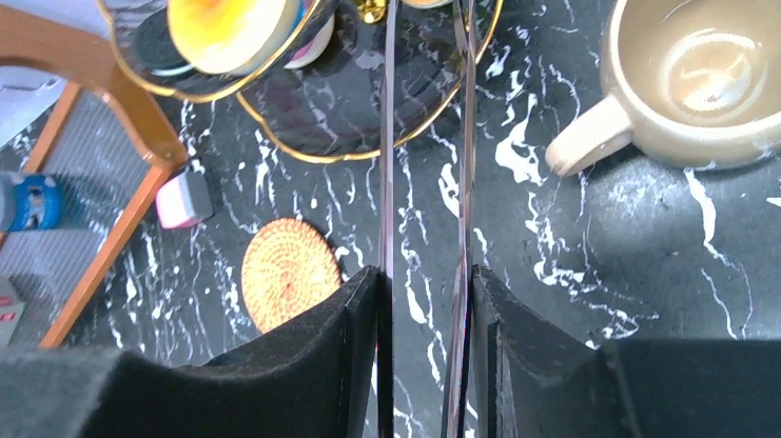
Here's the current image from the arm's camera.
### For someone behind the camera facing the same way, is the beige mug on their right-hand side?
Yes

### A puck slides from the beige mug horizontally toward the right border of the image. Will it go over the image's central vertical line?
No

